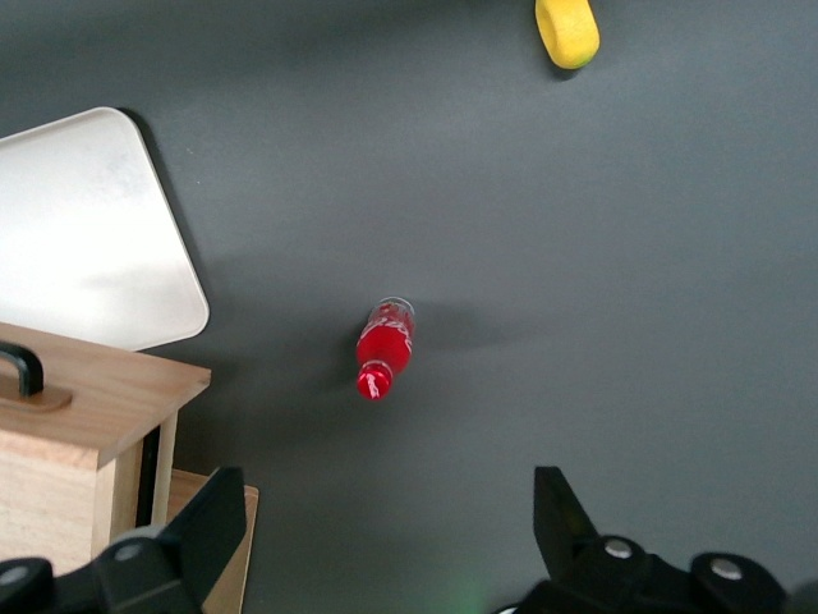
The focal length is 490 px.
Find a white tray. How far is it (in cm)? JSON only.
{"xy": [95, 262], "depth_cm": 58.3}
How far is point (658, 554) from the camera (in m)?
0.654
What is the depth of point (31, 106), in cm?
54.0
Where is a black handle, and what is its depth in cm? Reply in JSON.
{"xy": [21, 357], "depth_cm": 32.2}
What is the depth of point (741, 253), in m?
0.545
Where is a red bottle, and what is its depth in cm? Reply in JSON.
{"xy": [385, 344], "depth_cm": 44.5}
